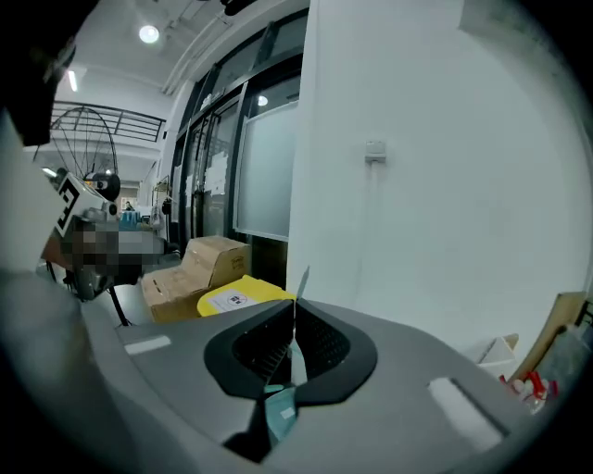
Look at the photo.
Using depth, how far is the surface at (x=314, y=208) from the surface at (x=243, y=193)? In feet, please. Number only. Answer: 3.2
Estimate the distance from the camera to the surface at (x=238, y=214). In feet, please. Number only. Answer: 4.5
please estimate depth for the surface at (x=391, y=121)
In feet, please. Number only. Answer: 1.3
